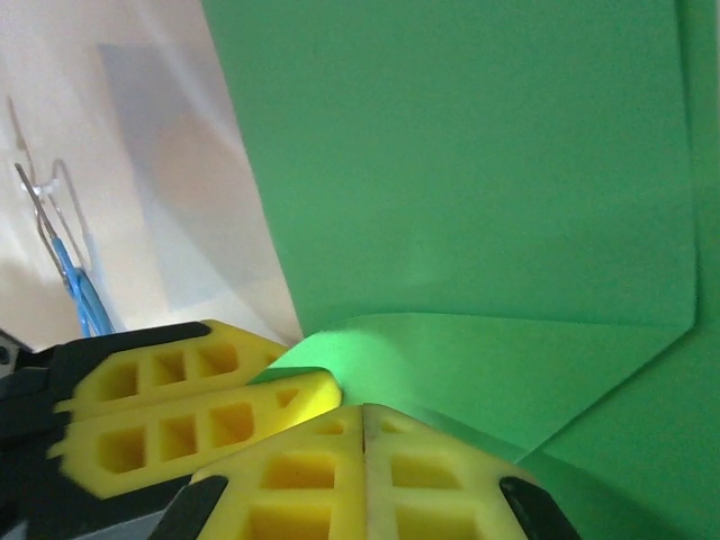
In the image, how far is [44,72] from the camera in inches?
13.28

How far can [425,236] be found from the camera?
0.087 meters

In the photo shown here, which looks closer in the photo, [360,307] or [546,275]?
[546,275]

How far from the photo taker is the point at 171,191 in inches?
7.52

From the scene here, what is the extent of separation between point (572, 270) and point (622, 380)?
18 millimetres

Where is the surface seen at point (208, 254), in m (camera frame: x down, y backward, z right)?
(-0.006, -0.178, -0.060)

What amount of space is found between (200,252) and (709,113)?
0.561ft

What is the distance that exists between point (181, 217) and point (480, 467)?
165 millimetres

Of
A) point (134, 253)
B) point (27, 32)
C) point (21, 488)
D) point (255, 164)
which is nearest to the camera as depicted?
point (21, 488)

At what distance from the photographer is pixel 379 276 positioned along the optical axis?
0.330ft

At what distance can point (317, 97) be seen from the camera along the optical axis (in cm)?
10.0

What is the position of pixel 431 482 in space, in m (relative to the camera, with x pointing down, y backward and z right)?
(0.035, -0.073, 0.012)

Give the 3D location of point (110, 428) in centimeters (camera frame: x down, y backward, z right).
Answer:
(3.6, -10.1, -5.7)

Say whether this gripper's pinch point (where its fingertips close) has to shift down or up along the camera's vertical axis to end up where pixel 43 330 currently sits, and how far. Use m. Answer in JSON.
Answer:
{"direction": "down", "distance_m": 0.049}

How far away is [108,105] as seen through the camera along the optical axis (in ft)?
0.749

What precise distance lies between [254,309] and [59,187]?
0.412 meters

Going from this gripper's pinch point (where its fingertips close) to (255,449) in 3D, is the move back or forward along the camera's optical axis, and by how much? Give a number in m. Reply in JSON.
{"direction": "back", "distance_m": 0.022}

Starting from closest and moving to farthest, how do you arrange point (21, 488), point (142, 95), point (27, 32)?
point (21, 488) → point (142, 95) → point (27, 32)

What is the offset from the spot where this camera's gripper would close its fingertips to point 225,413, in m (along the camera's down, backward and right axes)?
(0.002, -0.015, -0.034)

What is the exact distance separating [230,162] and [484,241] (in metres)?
0.095

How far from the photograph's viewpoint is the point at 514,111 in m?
0.066

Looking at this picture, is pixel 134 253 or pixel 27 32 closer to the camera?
pixel 134 253

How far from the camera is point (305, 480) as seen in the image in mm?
73

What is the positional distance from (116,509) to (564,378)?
89mm

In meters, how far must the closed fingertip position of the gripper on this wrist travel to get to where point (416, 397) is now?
0.015

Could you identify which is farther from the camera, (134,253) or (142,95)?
(134,253)

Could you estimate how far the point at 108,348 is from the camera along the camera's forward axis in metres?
0.119
